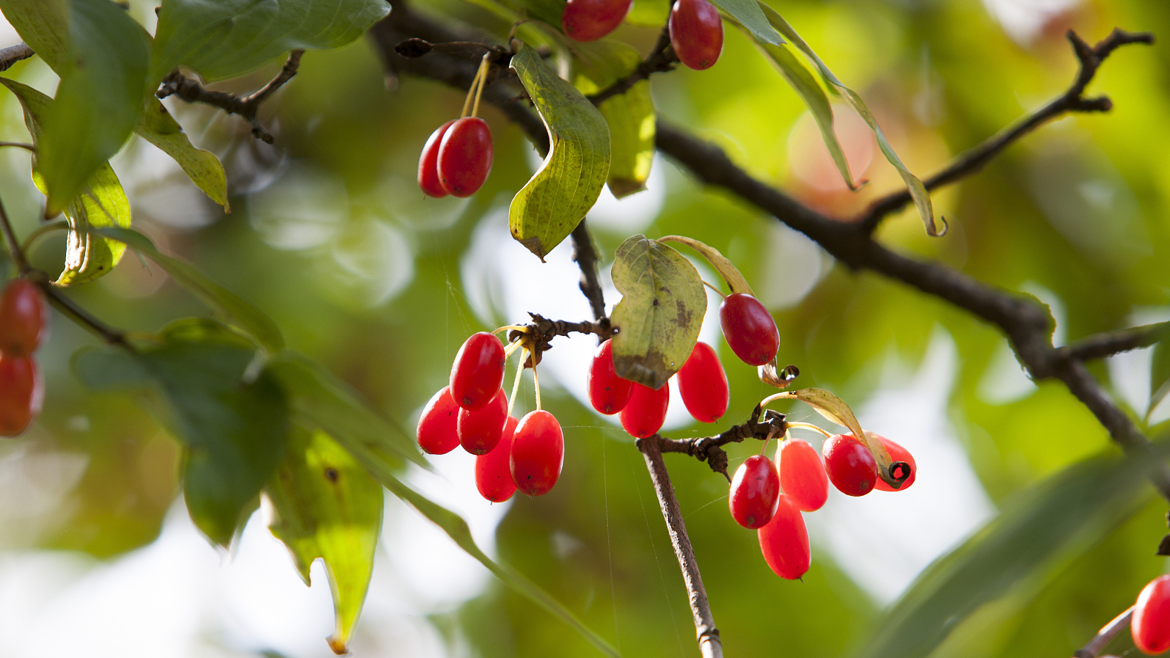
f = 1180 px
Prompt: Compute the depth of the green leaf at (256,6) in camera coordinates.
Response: 23.4 centimeters

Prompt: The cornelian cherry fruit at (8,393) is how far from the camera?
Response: 22.2 centimeters

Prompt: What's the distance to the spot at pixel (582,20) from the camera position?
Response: 29.7 centimeters

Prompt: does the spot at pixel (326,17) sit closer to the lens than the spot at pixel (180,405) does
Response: Nope

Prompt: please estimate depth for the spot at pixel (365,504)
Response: 25.3 centimeters

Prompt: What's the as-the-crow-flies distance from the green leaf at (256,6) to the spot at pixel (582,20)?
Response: 9.5 centimeters

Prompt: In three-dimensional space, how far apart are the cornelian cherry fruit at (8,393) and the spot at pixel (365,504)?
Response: 7.4 centimeters

